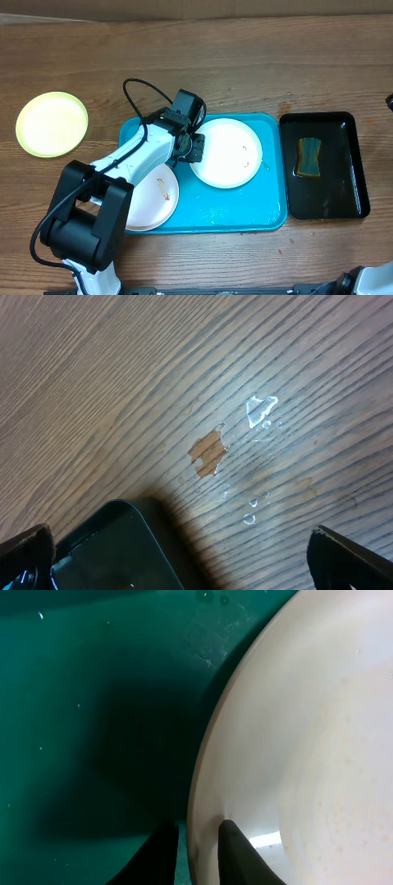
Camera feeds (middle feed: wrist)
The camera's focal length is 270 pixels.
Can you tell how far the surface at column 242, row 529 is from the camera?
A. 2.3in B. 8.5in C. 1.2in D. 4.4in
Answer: B
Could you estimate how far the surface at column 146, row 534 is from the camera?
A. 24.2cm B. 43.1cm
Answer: A
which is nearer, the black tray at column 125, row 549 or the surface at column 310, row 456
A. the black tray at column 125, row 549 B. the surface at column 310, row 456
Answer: B
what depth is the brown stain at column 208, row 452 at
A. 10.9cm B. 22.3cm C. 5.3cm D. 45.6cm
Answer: B
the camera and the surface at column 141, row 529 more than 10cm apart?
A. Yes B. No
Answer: A
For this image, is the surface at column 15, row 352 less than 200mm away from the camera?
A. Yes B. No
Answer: B
